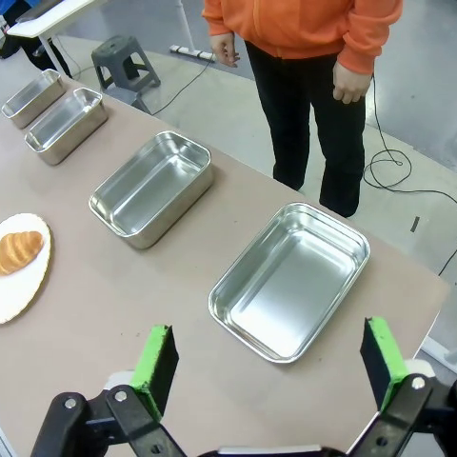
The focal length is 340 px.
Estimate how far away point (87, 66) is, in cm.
265.1
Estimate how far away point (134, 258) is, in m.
0.493
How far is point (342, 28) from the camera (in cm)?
62.5
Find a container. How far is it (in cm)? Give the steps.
Location: (276, 297)
Opposite edges: (243, 341), (334, 219)
Size in the image = sqrt((334 - 243)**2 + (341 - 219)**2) = 152 px
True size ~ 18.8 cm
Depth = focal length * true size / size in the image = 340 * 18.8 / 152 = 42.1 cm
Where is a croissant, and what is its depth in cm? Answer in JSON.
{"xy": [16, 249], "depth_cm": 48.6}
